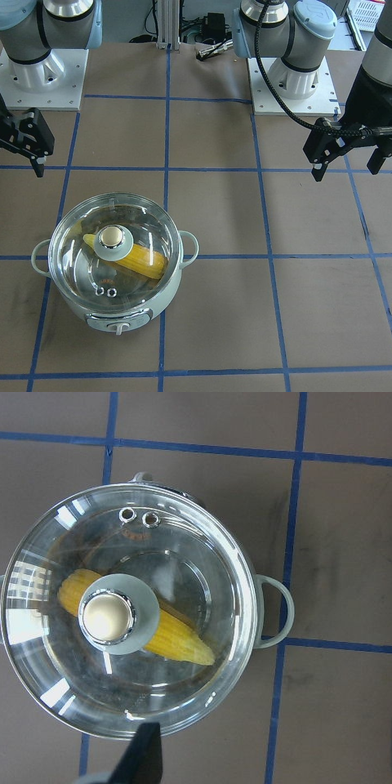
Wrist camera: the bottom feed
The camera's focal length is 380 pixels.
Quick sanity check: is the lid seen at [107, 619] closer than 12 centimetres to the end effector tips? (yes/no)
No
